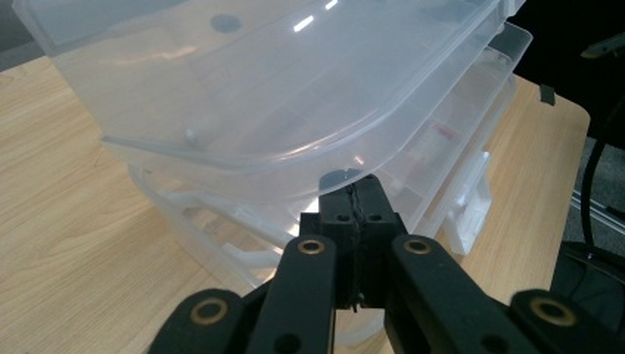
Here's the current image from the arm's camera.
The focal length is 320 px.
Can you tell how far pixel x=146, y=291 is from the camera?
1. 162.5 centimeters
2. 46.9 centimeters
3. 87.3 centimeters
4. 25.2 centimeters
Answer: 4.
Can you tell how far pixel x=554, y=133 is from the camera?
1. 43.3 centimeters
2. 92.3 centimeters
Answer: 1.
Can you tell how far pixel x=11, y=103 is from the camera?
1. 17.6 centimeters
2. 33.9 centimeters
3. 9.1 centimeters
Answer: 2.
Can you tell how far pixel x=15, y=242 is from the camera?
1. 25.9 centimeters
2. 17.5 centimeters
Answer: 1.
Can you tell how far pixel x=99, y=230 is from the camera?
1. 14.8 centimeters
2. 27.5 centimeters
Answer: 2.
Can you tell how far pixel x=574, y=165 is from the camera?
1. 39.9 centimeters
2. 25.8 centimeters
3. 16.7 centimeters
Answer: 1.
From where this photo was taken, how far away is pixel x=509, y=202?
1. 18.4 centimeters
2. 35.1 centimeters
Answer: 2.
